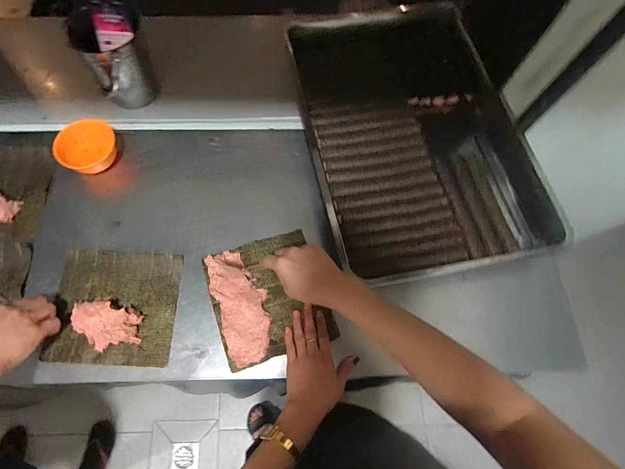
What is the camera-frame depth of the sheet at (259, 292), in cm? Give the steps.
Edge pixels: (250, 242), (282, 355)
Actual size across the line of sight ≈ 19.7 cm
Size in pixels = sqrt((282 - 250)^2 + (355 - 242)^2) = 117 px
Focal length ≈ 320 px
Distance = focal length * actual size / size in pixels = 320 * 19.7 / 117 = 53.9 cm
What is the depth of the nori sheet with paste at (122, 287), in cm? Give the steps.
Edge pixels: (40, 359), (182, 256)
Actual size across the line of sight ≈ 28.4 cm
Size in pixels = sqrt((182 - 40)^2 + (359 - 256)^2) = 175 px
Distance = focal length * actual size / size in pixels = 320 * 28.4 / 175 = 51.9 cm
